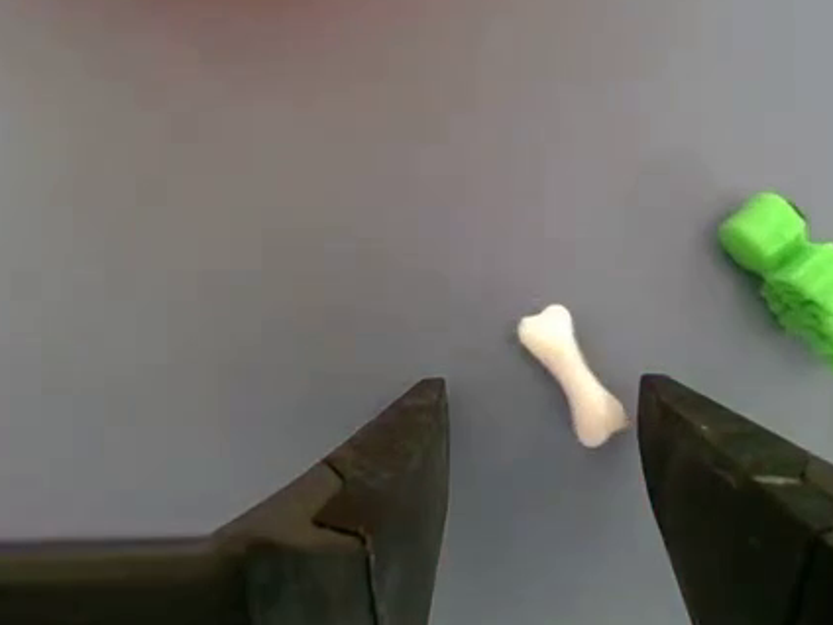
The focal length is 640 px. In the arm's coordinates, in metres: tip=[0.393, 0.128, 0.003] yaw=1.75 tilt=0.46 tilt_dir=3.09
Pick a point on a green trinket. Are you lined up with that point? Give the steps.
Green trinket: at (812, 282)
Spot straight below the gripper: (536, 413)
Gap right in the picture ≈ 0.043 m
Gap up in the picture ≈ 0.023 m
Picture right, in the arm's axes = (cos(yaw), sin(yaw)) = (cos(1.75), sin(1.75)) = (-0.178, 0.984)
Picture up, in the arm's axes = (-sin(yaw), cos(yaw)) = (-0.984, -0.178)
Move = gap right × picture right + gap up × picture up = 0.043 × (-0.178, 0.984) + 0.023 × (-0.984, -0.178) = (-0.030, 0.038) m
Target = tip + move = (0.393, 0.128) + (-0.030, 0.038) = (0.363, 0.166) m
Distance to move = √((-0.030)² + 0.038²) = 0.048 m
Lined up (within 0.02 m)? 0.048 ≥ 0.02, so no
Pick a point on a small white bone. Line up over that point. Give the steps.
Small white bone: at (570, 376)
Spot straight below the gripper: (536, 413)
Gap right in the picture ≈ 0.005 m
Gap up in the picture ≈ 0.007 m
Picture right, in the arm's axes = (cos(yaw), sin(yaw)) = (cos(1.75), sin(1.75)) = (-0.178, 0.984)
Picture up, in the arm's axes = (-sin(yaw), cos(yaw)) = (-0.984, -0.178)
Move = gap right × picture right + gap up × picture up = 0.005 × (-0.178, 0.984) + 0.007 × (-0.984, -0.178) = (-0.008, 0.004) m
Target = tip + move = (0.393, 0.128) + (-0.008, 0.004) = (0.385, 0.132) m
Distance to move = √((-0.008)² + 0.004²) = 0.009 m
Lined up before moving (within 0.02 m)? 0.009 < 0.02, so yes
